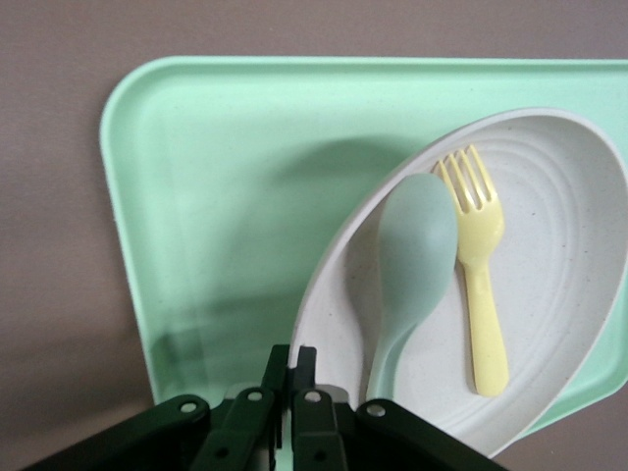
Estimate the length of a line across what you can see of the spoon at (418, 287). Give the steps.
Actual size ≈ 2.7 cm
Opposite edges: (382, 285), (445, 289)
Size in the image = √((445 − 382)² + (289 − 285)²) = 63 px
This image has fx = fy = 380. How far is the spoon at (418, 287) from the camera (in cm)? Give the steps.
Distance from the camera = focal length × actual size / size in the image = 380 × 2.7 / 63 = 16.3 cm
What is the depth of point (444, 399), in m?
0.214
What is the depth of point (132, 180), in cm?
15.7
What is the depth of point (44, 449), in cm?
16.7
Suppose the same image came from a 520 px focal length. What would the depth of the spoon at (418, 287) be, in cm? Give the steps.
Distance from the camera = focal length × actual size / size in the image = 520 × 2.7 / 63 = 22.3 cm
